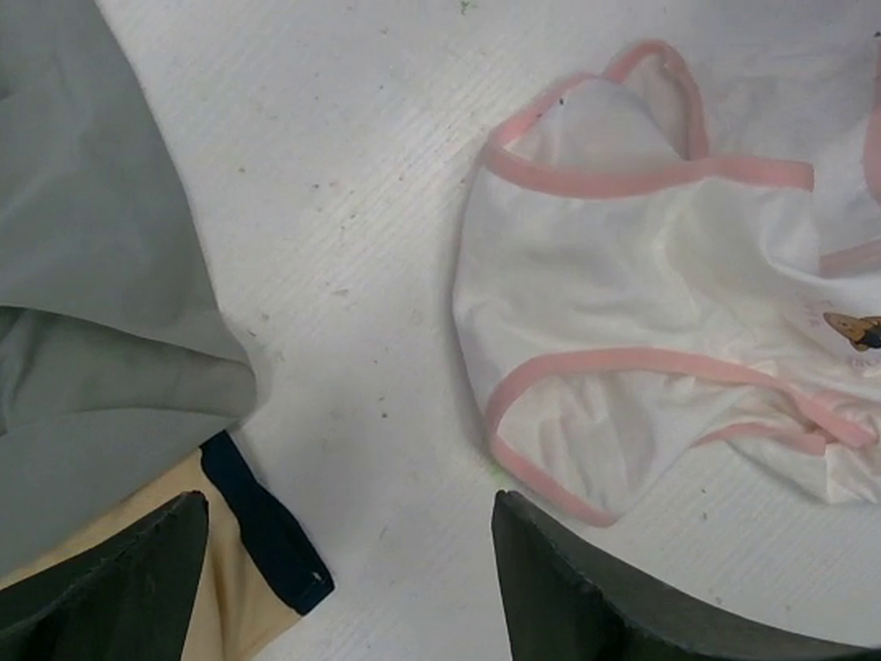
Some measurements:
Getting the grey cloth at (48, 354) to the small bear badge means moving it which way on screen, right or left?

Right

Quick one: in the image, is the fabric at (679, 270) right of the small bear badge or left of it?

Left

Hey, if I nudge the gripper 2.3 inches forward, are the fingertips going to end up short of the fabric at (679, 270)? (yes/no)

Yes

